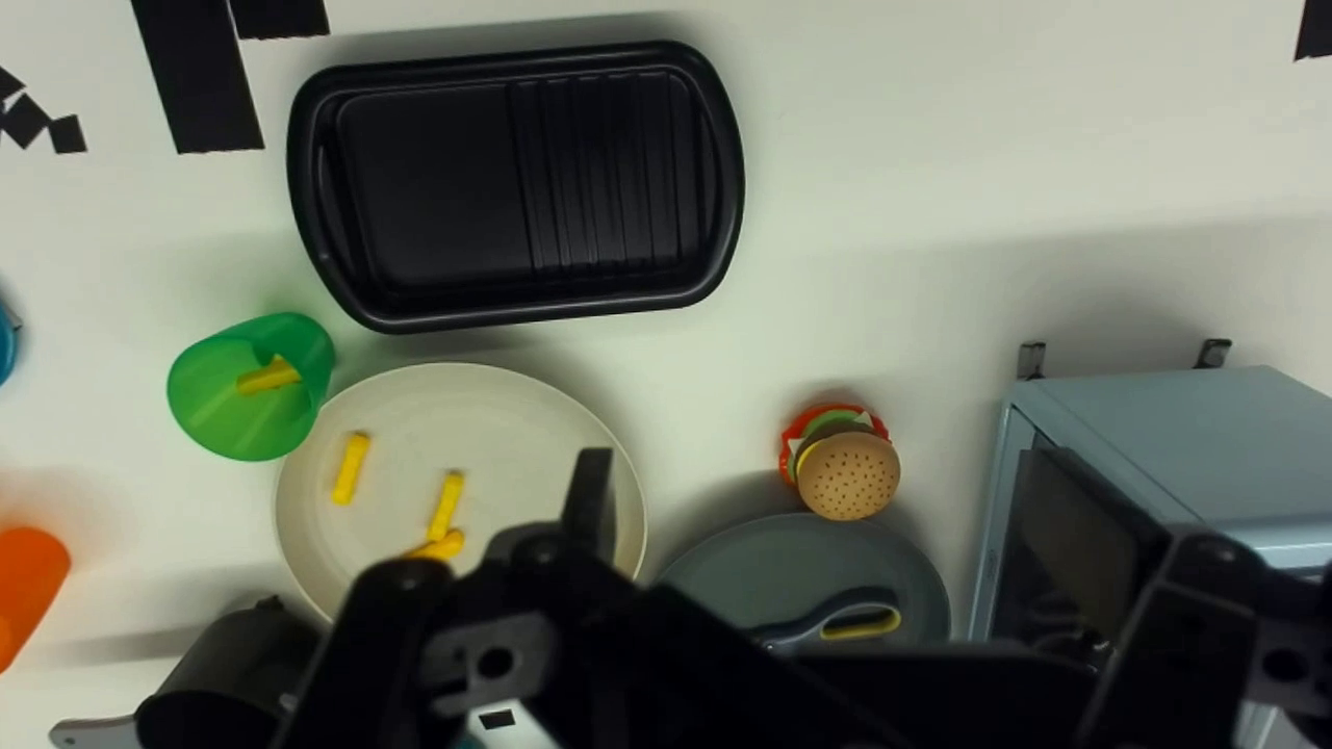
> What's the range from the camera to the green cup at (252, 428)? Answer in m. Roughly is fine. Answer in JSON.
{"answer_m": 0.46}
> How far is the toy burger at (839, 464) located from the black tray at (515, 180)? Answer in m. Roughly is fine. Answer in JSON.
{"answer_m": 0.27}
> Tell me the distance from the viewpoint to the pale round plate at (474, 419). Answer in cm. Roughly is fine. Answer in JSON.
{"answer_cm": 52}
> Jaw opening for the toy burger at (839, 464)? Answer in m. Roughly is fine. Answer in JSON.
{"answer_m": 0.08}
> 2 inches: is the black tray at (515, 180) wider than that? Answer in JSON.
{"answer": true}
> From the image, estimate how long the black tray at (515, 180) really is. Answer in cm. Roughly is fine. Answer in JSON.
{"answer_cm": 25}
